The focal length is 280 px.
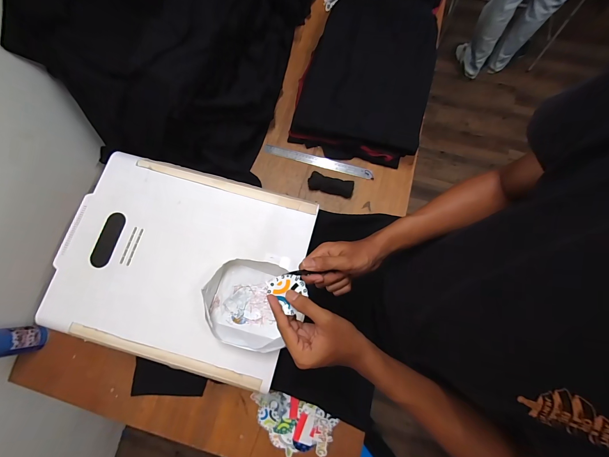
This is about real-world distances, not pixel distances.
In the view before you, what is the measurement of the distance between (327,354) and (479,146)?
1.823m

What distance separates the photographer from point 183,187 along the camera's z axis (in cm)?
62.0

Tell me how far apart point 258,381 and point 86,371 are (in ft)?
1.607

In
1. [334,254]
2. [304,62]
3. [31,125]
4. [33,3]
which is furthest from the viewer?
[304,62]

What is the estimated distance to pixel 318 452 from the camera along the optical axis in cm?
63.6

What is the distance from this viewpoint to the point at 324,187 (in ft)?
2.561

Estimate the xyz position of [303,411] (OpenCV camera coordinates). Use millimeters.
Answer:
(-2, 435, 656)

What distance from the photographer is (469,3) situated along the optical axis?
1826mm

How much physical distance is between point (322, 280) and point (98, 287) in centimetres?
49.0

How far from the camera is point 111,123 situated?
625mm

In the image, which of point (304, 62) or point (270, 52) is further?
point (304, 62)

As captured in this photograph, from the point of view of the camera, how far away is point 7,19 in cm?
51.4

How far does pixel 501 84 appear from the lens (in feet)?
5.830

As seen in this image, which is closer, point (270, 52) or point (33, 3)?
point (33, 3)

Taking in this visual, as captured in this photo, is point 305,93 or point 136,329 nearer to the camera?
point 136,329

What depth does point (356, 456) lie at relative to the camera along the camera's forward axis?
0.631m

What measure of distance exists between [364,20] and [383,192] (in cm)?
62.1

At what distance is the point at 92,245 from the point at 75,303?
12.0cm

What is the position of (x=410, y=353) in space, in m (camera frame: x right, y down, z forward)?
(0.163, 0.191, 0.423)

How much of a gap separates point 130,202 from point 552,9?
2119mm

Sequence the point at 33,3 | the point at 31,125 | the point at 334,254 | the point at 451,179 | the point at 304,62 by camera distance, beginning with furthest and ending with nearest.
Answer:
the point at 451,179 > the point at 304,62 > the point at 31,125 > the point at 33,3 > the point at 334,254

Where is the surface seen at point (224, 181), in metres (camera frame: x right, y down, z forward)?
(-0.184, -0.108, 0.630)

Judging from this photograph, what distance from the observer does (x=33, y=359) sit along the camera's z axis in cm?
71.9
